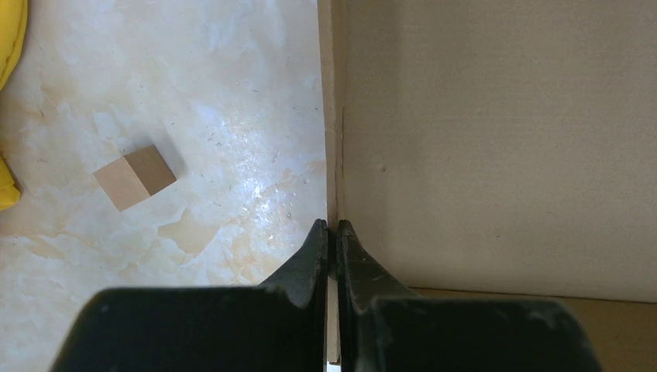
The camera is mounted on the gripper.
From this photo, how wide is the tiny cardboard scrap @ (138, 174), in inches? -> 0.9 inches
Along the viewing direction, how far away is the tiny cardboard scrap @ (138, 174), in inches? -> 6.9 inches
